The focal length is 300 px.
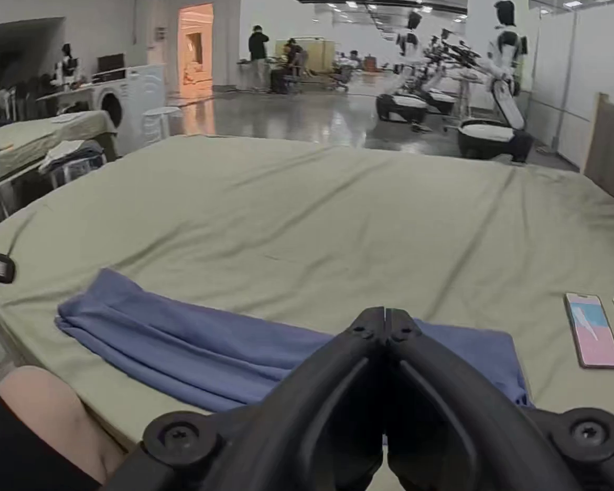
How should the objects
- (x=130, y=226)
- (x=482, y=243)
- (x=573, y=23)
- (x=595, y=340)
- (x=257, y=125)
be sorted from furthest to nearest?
(x=257, y=125) > (x=573, y=23) > (x=130, y=226) > (x=482, y=243) > (x=595, y=340)

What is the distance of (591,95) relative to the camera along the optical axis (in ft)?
5.56

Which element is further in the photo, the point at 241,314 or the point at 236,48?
the point at 236,48

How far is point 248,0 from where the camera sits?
18.843ft

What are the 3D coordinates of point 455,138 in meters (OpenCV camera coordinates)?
(1.758, -1.262, 3.093)

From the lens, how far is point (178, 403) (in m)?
0.32

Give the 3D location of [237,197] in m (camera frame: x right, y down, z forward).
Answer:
(-0.187, -0.121, 0.782)

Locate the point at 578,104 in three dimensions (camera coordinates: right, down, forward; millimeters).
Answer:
(2800, -1400, 1947)

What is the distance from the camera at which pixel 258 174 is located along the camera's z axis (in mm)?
917

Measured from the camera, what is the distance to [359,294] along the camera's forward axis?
0.47m

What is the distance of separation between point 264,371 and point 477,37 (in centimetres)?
662.2

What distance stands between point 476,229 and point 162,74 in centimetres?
324.2

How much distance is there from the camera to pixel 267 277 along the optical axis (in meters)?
0.52

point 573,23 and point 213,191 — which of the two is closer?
point 213,191

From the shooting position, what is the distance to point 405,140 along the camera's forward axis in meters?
3.10

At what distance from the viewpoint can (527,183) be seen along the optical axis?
2.706ft

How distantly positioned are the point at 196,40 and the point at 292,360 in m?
8.94

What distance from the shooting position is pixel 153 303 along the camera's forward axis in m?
0.45

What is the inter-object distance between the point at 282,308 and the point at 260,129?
3605 millimetres

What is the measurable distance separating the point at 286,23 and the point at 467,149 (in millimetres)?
7243

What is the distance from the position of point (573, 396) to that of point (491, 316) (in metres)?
0.18

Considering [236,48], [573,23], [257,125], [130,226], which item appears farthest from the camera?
[236,48]

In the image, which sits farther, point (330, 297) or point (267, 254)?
point (267, 254)
